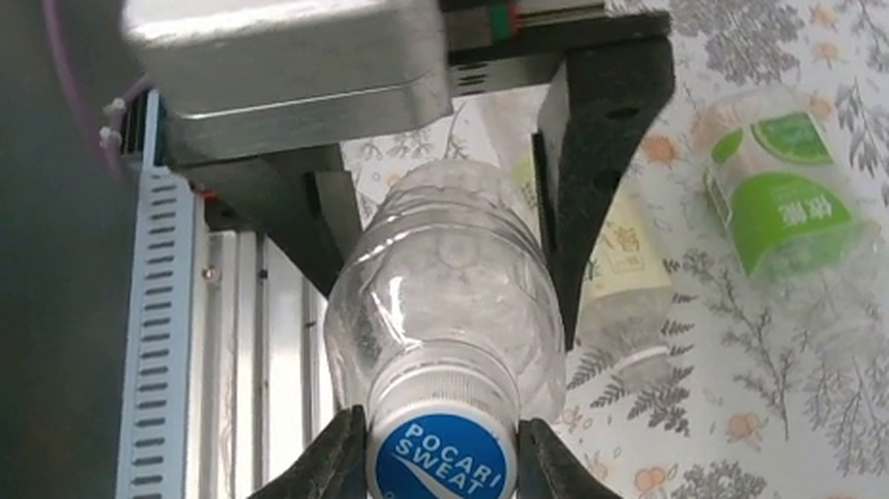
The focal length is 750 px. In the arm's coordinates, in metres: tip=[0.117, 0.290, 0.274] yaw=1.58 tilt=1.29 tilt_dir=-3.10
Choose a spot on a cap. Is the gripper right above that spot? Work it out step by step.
Cap: at (440, 463)
Where the gripper would land: (446, 432)
Error right in the picture ≈ 0.000 m
Error up in the picture ≈ -0.008 m
Picture right, in the arm's axes = (cos(yaw), sin(yaw)) = (cos(1.58), sin(1.58)) = (-0.009, 1.000)
Picture up, in the arm's axes = (-sin(yaw), cos(yaw)) = (-1.000, -0.009)
Move = error right · picture right + error up · picture up = 0.000 · (-0.009, 1.000) + (-0.008) · (-1.000, -0.009) = (0.008, 0.000) m
Goal = tip + move = (0.117, 0.290) + (0.008, 0.000) = (0.125, 0.290) m
Distance to move = √(0.008² + 0.000²) = 0.008 m
Lined up (within 0.02 m)? 0.008 < 0.02, so yes
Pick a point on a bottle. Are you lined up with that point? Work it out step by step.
Bottle: at (444, 291)
Where the gripper would land: (446, 432)
Error right in the picture ≈ -0.002 m
Error up in the picture ≈ 0.038 m
Picture right, in the arm's axes = (cos(yaw), sin(yaw)) = (cos(1.58), sin(1.58)) = (-0.009, 1.000)
Picture up, in the arm's axes = (-sin(yaw), cos(yaw)) = (-1.000, -0.009)
Move = error right · picture right + error up · picture up = -0.002 · (-0.009, 1.000) + 0.038 · (-1.000, -0.009) = (-0.038, -0.002) m
Goal = tip + move = (0.117, 0.290) + (-0.038, -0.002) = (0.079, 0.288) m
Distance to move = √((-0.038)² + (-0.002)²) = 0.038 m
Lined up (within 0.02 m)? 0.038 ≥ 0.02, so no
